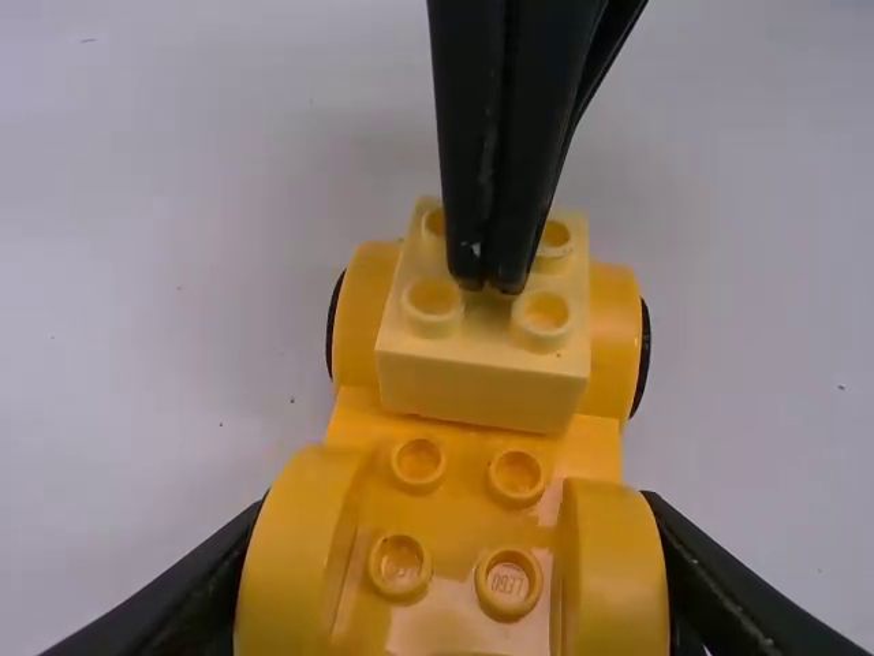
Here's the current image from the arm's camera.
<question>Hey, is the yellow block at (486, 358) within 3 inches of your fingertips right now?</question>
<answer>yes</answer>
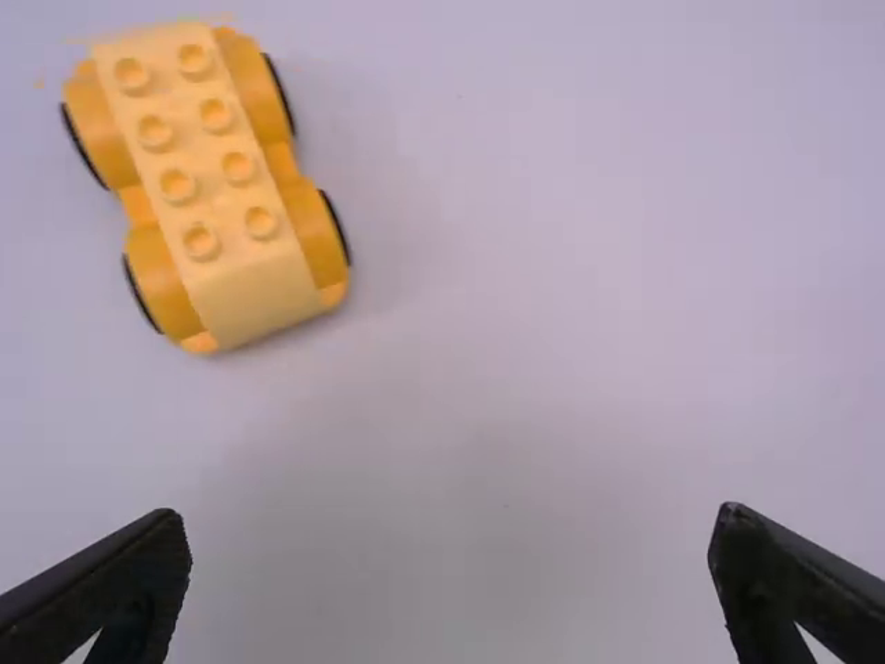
<question>Hey, is the small orange-yellow plastic block at (235, 248) within 4.5 inches of your fingertips right now?</question>
<answer>yes</answer>
